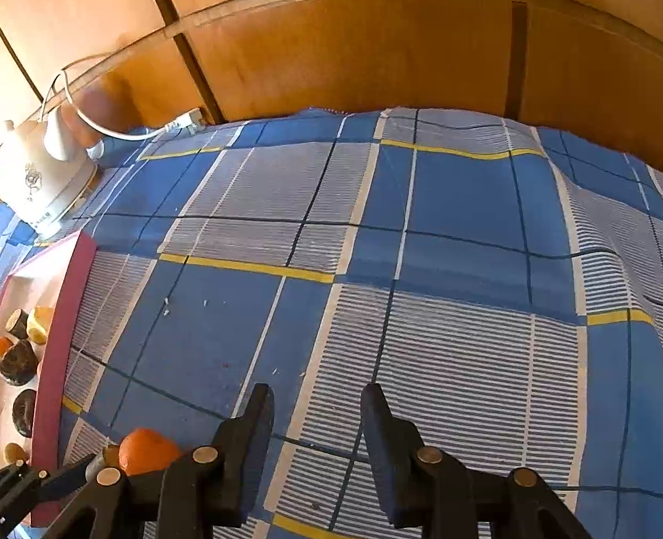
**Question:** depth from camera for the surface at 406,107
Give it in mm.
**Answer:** 352 mm.

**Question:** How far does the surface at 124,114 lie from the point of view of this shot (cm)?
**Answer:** 42.5 cm.

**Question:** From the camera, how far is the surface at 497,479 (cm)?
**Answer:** 6.5 cm.

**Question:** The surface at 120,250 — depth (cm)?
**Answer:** 29.1 cm.

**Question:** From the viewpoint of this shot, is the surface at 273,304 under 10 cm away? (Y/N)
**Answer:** N.

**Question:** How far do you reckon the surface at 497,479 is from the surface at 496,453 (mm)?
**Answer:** 100 mm.

